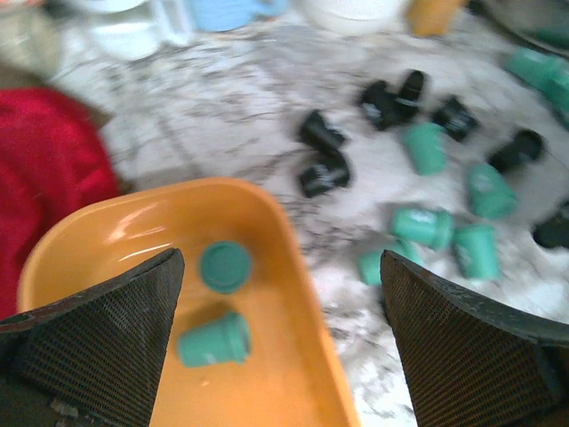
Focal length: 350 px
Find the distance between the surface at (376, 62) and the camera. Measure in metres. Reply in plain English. Looking through the camera, the surface at (376, 62) is about 0.387 metres away.
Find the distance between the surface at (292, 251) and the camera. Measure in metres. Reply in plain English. Looking through the camera, the surface at (292, 251) is about 0.219 metres away.
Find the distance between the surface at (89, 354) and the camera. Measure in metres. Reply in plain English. Looking through the camera, the surface at (89, 354) is about 0.080 metres away.
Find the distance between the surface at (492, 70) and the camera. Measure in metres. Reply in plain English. Looking through the camera, the surface at (492, 70) is about 0.396 metres away.
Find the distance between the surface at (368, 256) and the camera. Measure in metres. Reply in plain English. Looking through the camera, the surface at (368, 256) is about 0.269 metres away.
